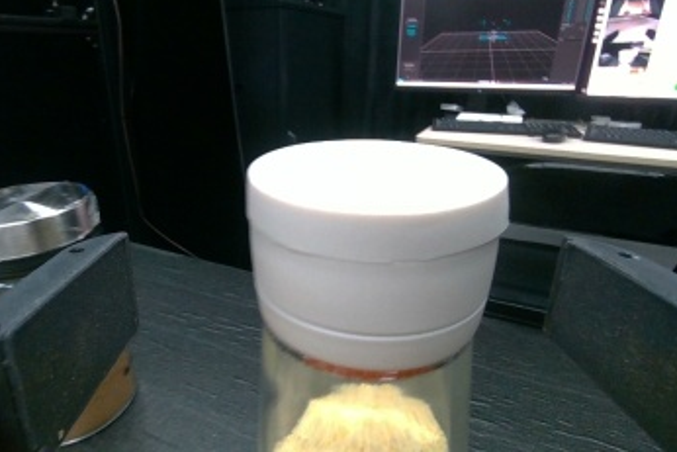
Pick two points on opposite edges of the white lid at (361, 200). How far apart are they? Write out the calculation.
True size ~ 5.2 cm
Endpoints: (247, 200), (507, 200)
Size in the image = 507 - 247 = 260 px
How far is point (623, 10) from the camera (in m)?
1.301
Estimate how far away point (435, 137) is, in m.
1.318
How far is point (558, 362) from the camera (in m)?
0.229
